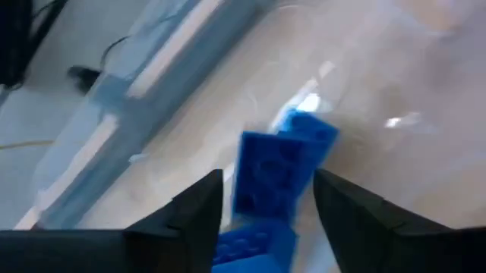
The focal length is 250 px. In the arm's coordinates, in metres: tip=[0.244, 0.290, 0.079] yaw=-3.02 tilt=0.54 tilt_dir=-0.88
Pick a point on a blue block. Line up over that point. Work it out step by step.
Blue block: pixel (279, 171)
Where the gripper would land: (268, 181)
Error right in the image ≈ 0.005 m
Error up in the image ≈ 0.004 m
Image right, in the arm's axes = (cos(yaw), sin(yaw)) = (cos(-3.02), sin(-3.02)) = (-0.993, -0.121)
Image up, in the arm's axes = (-sin(yaw), cos(yaw)) = (0.121, -0.993)
Move = error right × image right + error up × image up = 0.005 × (-0.993, -0.121) + 0.004 × (0.121, -0.993) = (-0.004, -0.005) m
Goal = tip + move = (0.244, 0.290) + (-0.004, -0.005) = (0.240, 0.285) m
Distance to move = √((-0.004)² + (-0.005)²) = 0.006 m
Lined up to begin with (within 0.02 m)? 0.006 < 0.02, so yes
